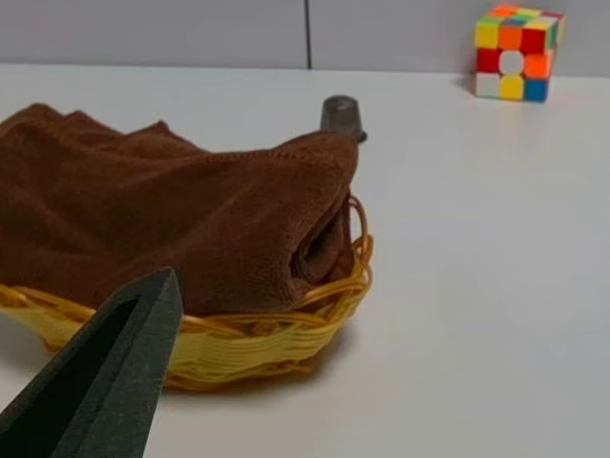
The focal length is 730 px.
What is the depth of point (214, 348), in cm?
25.8
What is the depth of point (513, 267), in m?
0.368
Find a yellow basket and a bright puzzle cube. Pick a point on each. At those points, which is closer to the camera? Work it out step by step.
Yellow basket: at (248, 344), depth ≈ 25.8 cm
Bright puzzle cube: at (519, 32), depth ≈ 54.3 cm
Depths: 25.8 < 54.3
Closer to the camera: yellow basket
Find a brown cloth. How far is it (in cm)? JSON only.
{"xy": [73, 207], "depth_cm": 26.9}
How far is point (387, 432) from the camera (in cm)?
27.2
